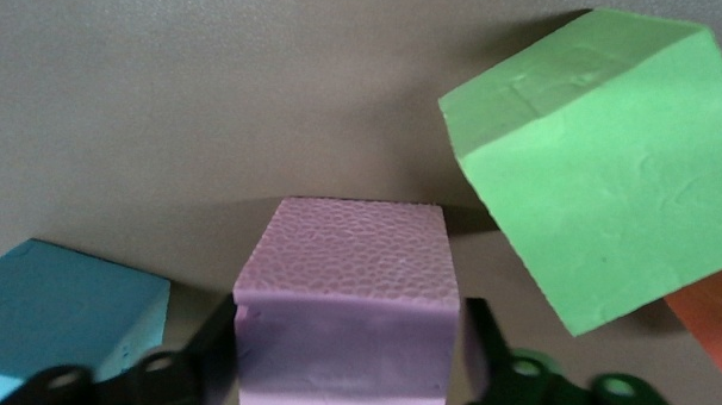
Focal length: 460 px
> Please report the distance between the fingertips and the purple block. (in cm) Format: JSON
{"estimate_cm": 5.2}
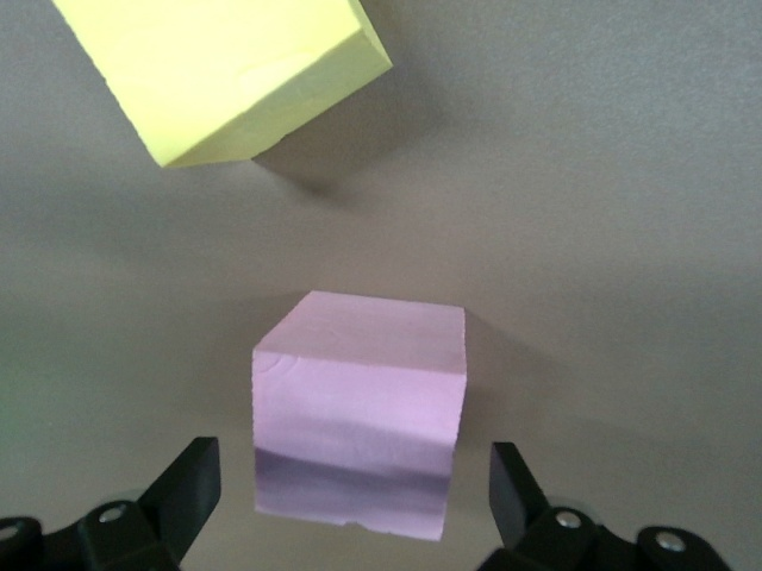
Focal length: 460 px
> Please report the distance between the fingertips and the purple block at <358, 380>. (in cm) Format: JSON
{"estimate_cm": 5.4}
